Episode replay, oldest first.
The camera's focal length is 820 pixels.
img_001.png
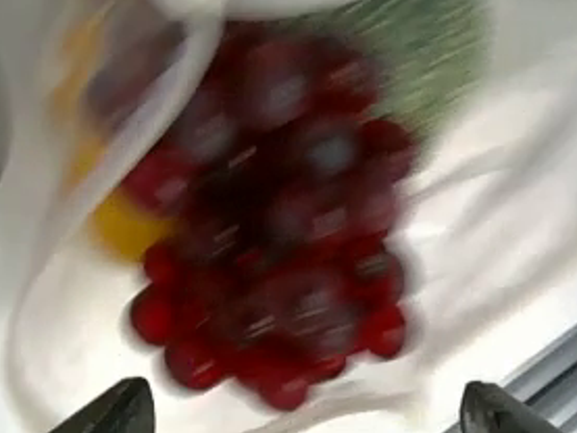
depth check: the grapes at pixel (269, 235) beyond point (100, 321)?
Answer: nope
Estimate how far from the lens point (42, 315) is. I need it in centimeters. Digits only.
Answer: 34.0
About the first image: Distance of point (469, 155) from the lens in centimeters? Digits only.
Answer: 45.8
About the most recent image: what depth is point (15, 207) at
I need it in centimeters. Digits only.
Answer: 33.5
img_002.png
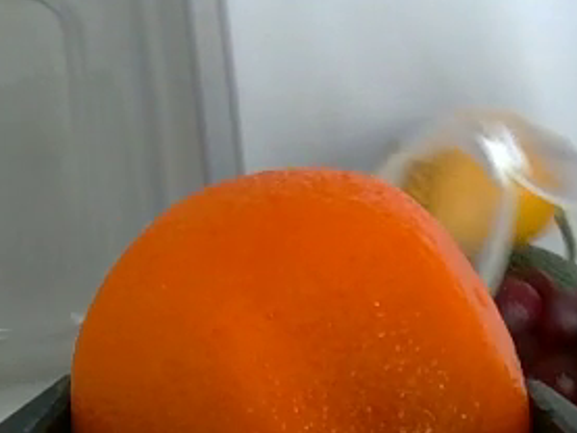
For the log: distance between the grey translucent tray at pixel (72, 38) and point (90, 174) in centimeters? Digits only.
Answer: 7.3
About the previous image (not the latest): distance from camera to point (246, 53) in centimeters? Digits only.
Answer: 20.2
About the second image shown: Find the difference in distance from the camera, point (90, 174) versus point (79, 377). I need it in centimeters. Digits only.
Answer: 31.6
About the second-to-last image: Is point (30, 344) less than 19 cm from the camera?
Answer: nope
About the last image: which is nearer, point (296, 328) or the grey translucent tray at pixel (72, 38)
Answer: point (296, 328)
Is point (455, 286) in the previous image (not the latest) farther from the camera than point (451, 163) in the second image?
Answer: yep
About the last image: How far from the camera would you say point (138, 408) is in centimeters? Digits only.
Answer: 11.2
